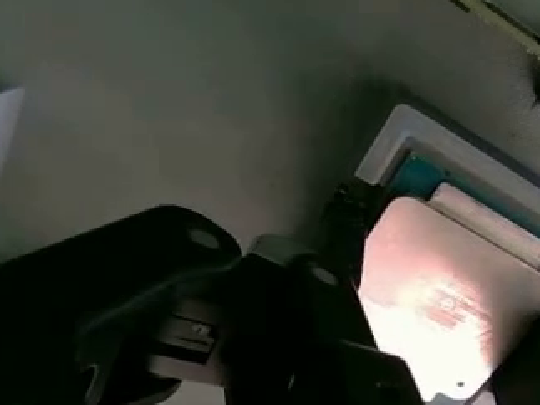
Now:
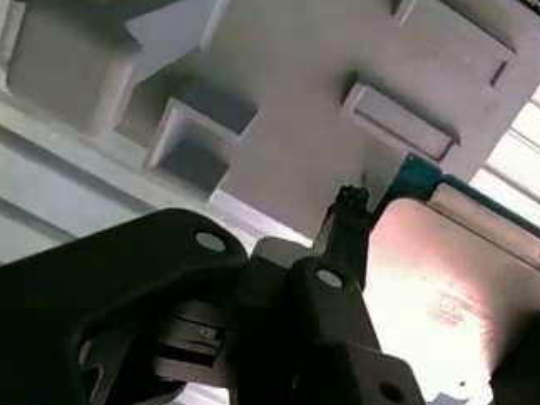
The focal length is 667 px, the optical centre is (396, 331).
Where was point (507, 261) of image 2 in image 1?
moved
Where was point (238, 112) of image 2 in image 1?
hidden
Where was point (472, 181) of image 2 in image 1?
out of view
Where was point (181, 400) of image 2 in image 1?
out of view
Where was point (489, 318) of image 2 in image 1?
moved
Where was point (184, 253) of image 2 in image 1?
on the gripper
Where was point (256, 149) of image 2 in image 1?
hidden
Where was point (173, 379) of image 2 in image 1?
on the gripper
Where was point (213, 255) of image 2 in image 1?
on the gripper
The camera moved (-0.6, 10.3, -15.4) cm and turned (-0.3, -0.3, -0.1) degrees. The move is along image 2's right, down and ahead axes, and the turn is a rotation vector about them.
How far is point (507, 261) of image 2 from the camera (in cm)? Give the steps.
Match in image 1: it moved, so can't triangulate
Depth: about 13.9 cm
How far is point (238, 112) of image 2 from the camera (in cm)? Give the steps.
Match in image 1: hidden, so can't triangulate
Depth: about 31.1 cm
